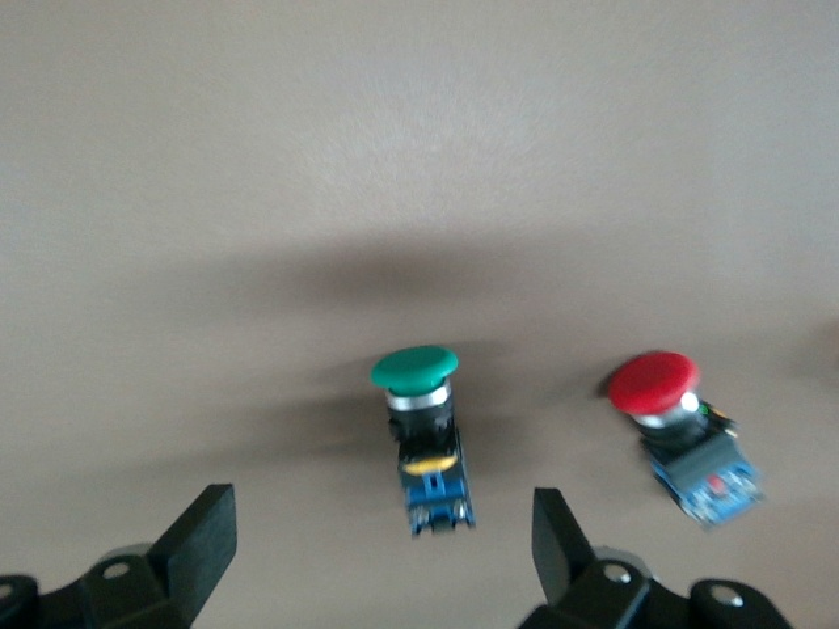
**In the picture, is the green-capped button at (412, 372) further left or further right than the red-capped button at (653, 380)?**
left

**Is the width of the red-capped button at (653, 380) greater than 5.8 centimetres? Reply YES or NO.**
NO

**Quick check: is the green-capped button at (412, 372) narrow enough for fingers that open to 8 centimetres? Reply YES or NO.**
YES

